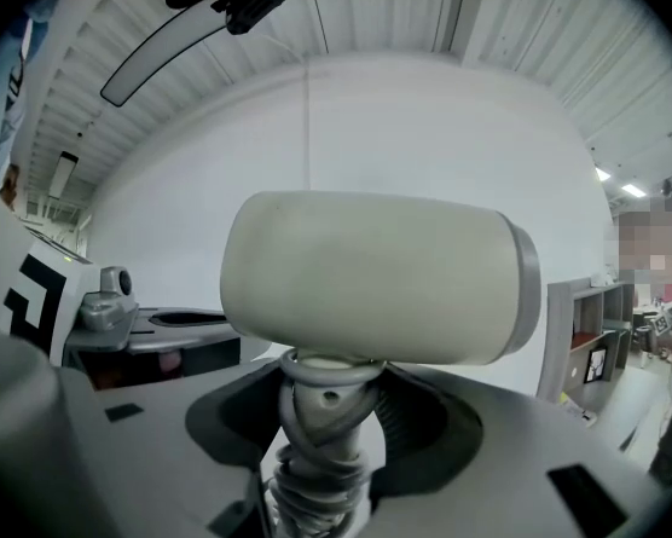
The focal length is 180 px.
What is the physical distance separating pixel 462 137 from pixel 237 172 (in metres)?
1.027

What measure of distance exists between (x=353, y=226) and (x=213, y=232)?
887 mm

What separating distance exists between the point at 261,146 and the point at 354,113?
454 millimetres

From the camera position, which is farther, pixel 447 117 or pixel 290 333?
pixel 447 117

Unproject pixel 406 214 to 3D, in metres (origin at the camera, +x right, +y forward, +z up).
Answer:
(0.025, 0.060, 0.019)

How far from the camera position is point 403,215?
0.060 meters

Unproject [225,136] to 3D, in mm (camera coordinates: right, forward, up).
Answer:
(-603, 773, 721)

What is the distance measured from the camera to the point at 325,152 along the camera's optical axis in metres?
0.673

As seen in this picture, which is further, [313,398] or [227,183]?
[227,183]

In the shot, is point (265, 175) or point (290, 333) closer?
point (290, 333)

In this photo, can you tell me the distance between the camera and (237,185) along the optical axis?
28.62 inches

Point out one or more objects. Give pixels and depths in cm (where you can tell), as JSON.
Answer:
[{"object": "wrapped handle", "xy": [319, 441]}, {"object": "barrel", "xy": [376, 277], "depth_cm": 5.6}]

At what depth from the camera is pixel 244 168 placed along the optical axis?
2.390 ft

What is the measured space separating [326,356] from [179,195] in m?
1.212

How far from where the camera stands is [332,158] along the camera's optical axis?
666 millimetres

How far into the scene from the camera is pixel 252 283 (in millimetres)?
64

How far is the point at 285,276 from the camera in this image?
6.1cm

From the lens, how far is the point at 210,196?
749mm
